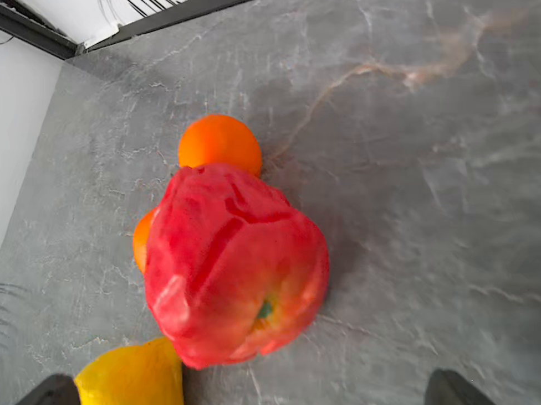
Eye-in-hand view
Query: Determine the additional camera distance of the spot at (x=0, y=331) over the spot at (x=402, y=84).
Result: It's 30.4 cm farther away.
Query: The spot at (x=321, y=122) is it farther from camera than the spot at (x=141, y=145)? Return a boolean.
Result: False
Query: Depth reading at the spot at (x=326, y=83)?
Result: 18.6 cm.
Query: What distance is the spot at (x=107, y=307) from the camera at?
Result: Somewhere near 28.7 cm.
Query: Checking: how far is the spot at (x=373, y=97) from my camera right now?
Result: The spot at (x=373, y=97) sits about 16.6 cm away.
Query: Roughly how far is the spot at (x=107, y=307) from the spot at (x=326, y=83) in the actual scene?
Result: Roughly 22.7 cm in a straight line.
